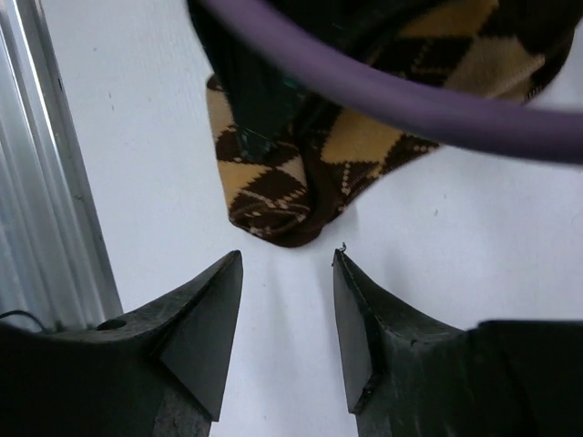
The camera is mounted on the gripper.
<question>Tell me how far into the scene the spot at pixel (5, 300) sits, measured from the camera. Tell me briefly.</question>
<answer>Its depth is about 10.6 inches.</answer>
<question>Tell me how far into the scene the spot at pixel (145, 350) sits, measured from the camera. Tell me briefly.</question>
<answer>Its depth is about 2.4 inches.</answer>
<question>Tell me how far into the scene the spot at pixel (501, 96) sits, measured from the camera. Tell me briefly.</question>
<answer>Its depth is about 6.9 inches.</answer>
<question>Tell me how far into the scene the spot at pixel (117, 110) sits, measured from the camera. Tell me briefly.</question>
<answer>Its depth is about 8.9 inches.</answer>
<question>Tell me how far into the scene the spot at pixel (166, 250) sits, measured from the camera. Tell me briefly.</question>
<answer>Its depth is about 9.3 inches.</answer>
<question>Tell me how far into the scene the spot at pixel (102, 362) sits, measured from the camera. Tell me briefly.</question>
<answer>Its depth is about 1.9 inches.</answer>
